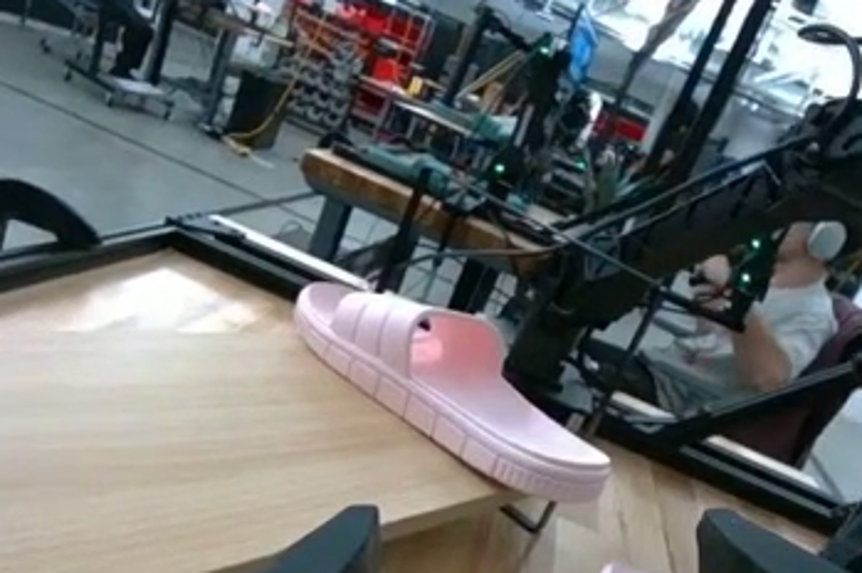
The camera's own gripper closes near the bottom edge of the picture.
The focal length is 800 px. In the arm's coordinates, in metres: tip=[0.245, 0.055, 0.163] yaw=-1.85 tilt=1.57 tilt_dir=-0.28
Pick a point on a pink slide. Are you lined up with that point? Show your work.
Pink slide: at (413, 351)
Where the gripper would land if it went straight down: below the image
Offset right in the image ~ -0.016 m
Offset up in the image ~ 0.376 m
Image right, in the arm's axes = (cos(yaw), sin(yaw)) = (cos(-1.85), sin(-1.85)) = (-0.276, -0.961)
Image up, in the arm's axes = (-sin(yaw), cos(yaw)) = (0.961, -0.276)
Move = offset right * image right + offset up * image up = -0.016 * (-0.276, -0.961) + 0.376 * (0.961, -0.276) = (0.366, -0.088) m
New position = tip + move = (0.245, 0.055) + (0.366, -0.088) = (0.611, -0.033) m
Distance to move = sqrt(0.366**2 + (-0.088)**2) = 0.376 m
Lined up (within 0.02 m)? 0.376 >= 0.02, so no
